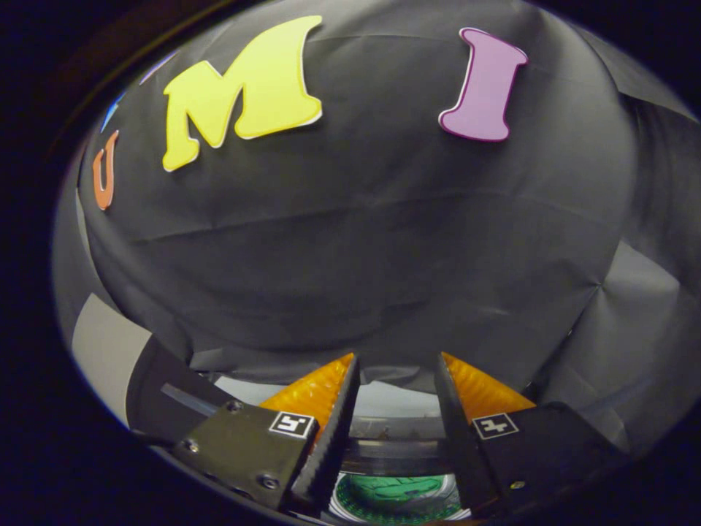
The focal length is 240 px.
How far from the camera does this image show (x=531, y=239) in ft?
1.241

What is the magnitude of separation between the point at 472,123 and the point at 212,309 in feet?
3.095

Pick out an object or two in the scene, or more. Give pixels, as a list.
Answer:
- pale wall panel (100, 351)

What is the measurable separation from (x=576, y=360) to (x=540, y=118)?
65.6cm

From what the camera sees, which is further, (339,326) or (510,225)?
(339,326)

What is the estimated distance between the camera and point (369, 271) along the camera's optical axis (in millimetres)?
538

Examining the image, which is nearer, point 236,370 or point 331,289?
point 331,289

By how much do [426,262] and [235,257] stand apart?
0.470 m

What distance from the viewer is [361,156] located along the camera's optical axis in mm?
363

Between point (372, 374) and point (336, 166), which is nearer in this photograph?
point (336, 166)

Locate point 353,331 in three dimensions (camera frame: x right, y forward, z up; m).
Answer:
(0.001, 0.695, -0.238)

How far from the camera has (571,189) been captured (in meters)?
0.266

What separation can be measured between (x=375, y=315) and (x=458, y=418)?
22.87 inches

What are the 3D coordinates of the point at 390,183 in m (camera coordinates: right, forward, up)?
(0.065, 0.394, 0.162)

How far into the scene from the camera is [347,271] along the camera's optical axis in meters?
0.544

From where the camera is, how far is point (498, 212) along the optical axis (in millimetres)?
388

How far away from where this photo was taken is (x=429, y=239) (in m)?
0.464

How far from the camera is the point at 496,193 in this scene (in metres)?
0.367
